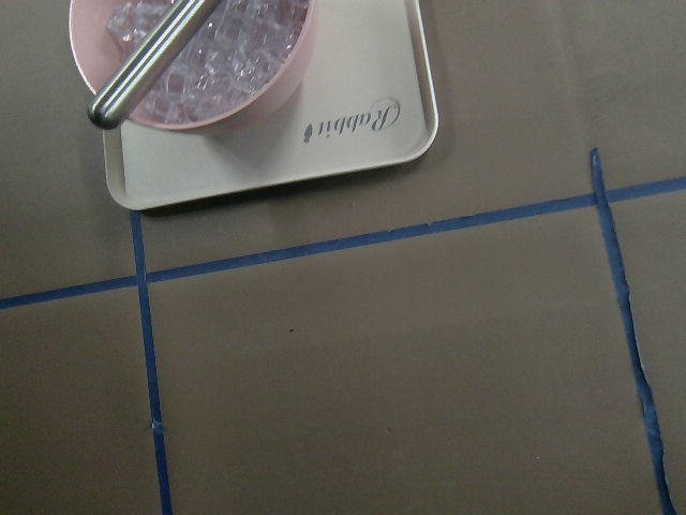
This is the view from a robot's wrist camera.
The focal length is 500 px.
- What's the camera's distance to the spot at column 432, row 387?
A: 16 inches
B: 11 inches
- A
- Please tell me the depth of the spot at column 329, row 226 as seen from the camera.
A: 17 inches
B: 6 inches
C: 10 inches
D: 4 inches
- A
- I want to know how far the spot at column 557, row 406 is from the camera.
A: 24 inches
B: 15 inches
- B
